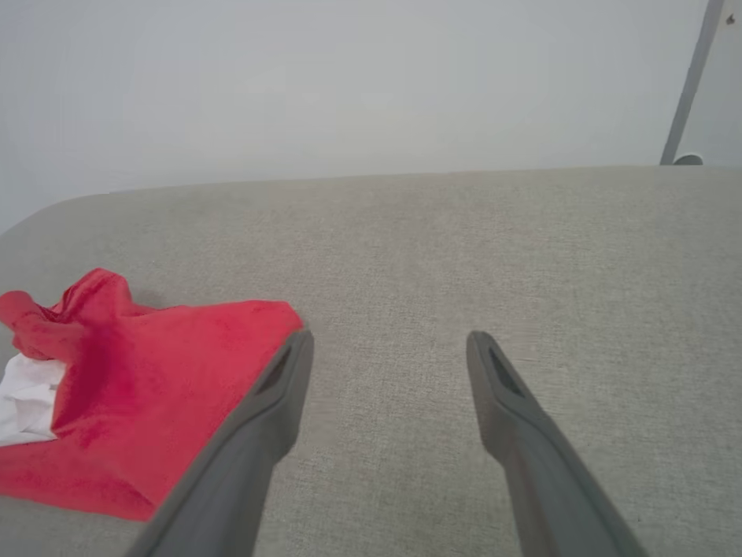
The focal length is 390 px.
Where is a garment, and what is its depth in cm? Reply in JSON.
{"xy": [164, 365], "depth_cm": 24.6}
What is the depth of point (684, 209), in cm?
32.7
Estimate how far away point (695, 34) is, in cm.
43.7
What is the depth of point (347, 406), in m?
0.245
